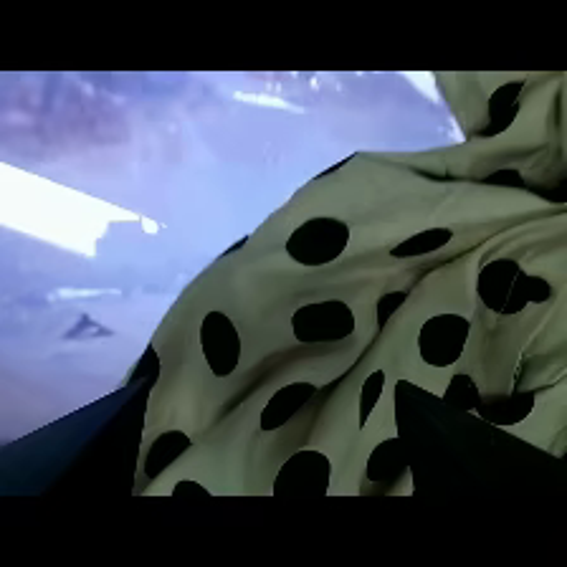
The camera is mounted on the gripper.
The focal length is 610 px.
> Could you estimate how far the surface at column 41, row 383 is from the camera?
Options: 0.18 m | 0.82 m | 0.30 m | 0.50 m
0.30 m
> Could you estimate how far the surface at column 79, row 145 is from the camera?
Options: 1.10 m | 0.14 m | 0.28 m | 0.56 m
0.28 m
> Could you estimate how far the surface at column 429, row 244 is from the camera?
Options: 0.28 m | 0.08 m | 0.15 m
0.28 m
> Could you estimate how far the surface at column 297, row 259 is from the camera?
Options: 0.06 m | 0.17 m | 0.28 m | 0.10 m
0.28 m
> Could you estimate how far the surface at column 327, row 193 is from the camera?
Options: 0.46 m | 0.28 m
0.28 m
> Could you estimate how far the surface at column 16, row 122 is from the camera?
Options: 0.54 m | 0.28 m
0.28 m
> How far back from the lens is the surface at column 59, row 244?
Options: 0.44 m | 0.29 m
0.29 m
